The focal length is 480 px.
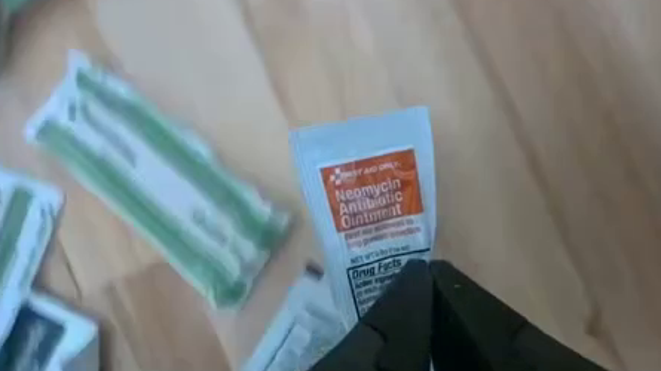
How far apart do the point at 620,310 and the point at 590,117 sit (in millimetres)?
48

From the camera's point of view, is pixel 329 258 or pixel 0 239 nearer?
pixel 329 258

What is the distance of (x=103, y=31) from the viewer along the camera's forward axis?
0.154 meters

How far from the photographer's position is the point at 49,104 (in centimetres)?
15.5

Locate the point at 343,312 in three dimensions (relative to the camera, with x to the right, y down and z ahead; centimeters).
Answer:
(0.4, 3.3, 12.4)

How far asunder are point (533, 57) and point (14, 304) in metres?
0.167

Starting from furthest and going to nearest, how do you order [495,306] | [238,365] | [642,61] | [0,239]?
[0,239]
[238,365]
[642,61]
[495,306]

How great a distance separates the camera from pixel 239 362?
139 mm

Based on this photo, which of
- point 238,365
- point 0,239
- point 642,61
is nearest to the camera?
point 642,61

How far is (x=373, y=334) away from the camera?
0.069 m

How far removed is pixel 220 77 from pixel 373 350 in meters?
0.101

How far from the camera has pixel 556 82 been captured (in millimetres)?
114

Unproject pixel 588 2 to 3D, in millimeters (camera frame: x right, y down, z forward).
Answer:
(62, -44, 110)

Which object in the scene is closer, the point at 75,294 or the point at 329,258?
the point at 329,258

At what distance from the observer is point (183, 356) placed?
0.144 m

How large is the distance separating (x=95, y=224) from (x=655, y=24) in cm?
16.2

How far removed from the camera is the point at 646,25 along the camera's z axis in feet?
0.348

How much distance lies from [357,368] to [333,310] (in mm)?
67

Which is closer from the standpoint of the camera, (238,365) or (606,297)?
(606,297)

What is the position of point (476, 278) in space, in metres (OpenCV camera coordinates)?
(0.037, 0.024, 0.119)

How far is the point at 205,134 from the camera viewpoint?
14.3cm

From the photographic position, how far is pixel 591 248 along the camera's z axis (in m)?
0.111

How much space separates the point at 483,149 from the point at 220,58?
0.078m
